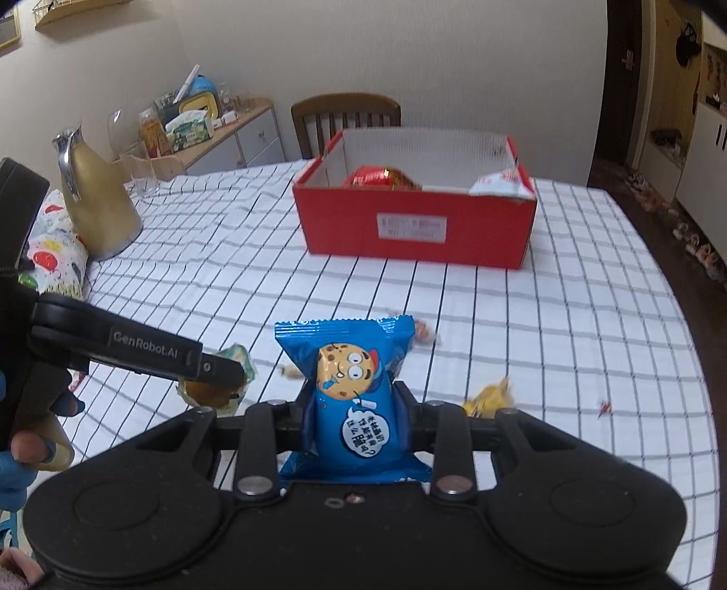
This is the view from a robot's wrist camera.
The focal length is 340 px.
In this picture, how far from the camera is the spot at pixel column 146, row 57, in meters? Approximately 0.789 meters
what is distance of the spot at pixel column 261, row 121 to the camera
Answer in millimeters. Approximately 1085 millimeters
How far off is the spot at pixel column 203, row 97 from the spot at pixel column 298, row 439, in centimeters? Approximately 127.5 centimeters
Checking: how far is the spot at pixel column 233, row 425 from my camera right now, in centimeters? Approximately 8.9 centimeters
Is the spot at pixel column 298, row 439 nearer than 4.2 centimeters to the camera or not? No
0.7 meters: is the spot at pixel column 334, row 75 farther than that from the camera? Yes
